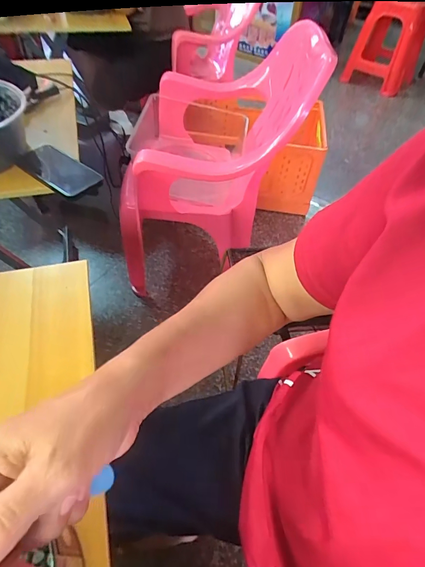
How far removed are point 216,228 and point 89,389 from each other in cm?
85.2

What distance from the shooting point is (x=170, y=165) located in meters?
0.756

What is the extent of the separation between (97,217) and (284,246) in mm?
1034

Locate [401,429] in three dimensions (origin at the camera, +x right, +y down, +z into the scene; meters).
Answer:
(0.107, 0.083, 0.200)

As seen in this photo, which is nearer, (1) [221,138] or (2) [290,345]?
(2) [290,345]

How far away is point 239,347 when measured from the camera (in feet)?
1.163

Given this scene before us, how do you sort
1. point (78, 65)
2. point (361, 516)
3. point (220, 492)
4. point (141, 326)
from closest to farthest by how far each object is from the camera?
1. point (361, 516)
2. point (220, 492)
3. point (141, 326)
4. point (78, 65)

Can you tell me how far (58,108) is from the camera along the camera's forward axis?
840 mm

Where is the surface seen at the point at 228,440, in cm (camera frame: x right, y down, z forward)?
(2.1, 20.9, 47.0)

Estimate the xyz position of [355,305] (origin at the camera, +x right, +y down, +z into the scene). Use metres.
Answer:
(0.093, 0.014, 0.228)

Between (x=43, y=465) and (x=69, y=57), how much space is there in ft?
6.250

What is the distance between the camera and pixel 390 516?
202 millimetres

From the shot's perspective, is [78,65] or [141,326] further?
[78,65]

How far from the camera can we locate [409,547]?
0.622 feet

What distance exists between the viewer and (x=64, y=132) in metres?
0.771

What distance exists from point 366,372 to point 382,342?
0.069 ft

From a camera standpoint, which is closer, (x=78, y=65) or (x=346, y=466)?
(x=346, y=466)

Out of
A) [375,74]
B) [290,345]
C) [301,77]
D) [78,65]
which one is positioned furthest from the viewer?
[375,74]

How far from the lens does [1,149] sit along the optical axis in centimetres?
62.2

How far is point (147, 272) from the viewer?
1.240 m

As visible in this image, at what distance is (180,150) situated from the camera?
3.634ft

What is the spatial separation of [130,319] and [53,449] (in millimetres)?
905

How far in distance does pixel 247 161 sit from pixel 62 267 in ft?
1.457
